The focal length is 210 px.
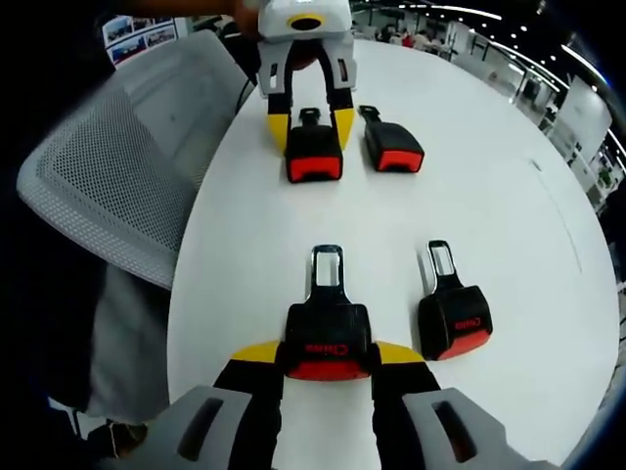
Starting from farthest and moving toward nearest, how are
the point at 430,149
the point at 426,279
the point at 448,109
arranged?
1. the point at 448,109
2. the point at 430,149
3. the point at 426,279

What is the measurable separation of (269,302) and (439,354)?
0.12m

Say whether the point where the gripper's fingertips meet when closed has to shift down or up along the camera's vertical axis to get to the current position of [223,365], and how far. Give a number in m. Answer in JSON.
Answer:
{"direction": "down", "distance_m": 0.026}

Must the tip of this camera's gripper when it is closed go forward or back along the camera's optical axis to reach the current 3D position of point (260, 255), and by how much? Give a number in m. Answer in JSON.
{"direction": "forward", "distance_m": 0.033}

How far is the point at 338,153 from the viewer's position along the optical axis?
0.17 meters

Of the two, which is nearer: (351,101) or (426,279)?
(426,279)

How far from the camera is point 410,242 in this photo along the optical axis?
0.16 meters

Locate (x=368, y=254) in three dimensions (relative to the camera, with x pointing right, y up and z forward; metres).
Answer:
(0.038, -0.009, 0.158)

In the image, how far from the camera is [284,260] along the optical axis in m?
0.16

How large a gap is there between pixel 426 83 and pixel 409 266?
56.7 cm

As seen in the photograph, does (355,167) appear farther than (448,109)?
No

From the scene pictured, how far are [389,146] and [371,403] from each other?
0.21m

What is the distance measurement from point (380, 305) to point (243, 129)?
27.6cm

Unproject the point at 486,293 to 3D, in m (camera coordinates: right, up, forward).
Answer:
(0.150, -0.046, 0.139)

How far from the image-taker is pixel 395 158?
0.18 m

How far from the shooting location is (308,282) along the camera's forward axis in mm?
148

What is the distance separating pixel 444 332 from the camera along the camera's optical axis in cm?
10.4

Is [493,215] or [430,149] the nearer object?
[493,215]

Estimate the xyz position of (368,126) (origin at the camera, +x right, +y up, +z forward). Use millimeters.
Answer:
(55, 131, 206)

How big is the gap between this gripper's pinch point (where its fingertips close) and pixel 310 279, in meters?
0.04

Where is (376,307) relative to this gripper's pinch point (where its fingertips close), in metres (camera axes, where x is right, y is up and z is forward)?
(0.036, 0.015, 0.013)

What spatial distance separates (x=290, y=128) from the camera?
19.5cm

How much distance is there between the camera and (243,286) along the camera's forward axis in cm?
14.7

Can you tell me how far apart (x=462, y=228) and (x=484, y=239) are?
0.03 meters

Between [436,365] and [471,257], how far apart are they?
103 millimetres

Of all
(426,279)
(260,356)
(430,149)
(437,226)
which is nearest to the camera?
(260,356)

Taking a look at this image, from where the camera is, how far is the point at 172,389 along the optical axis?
10.3 centimetres
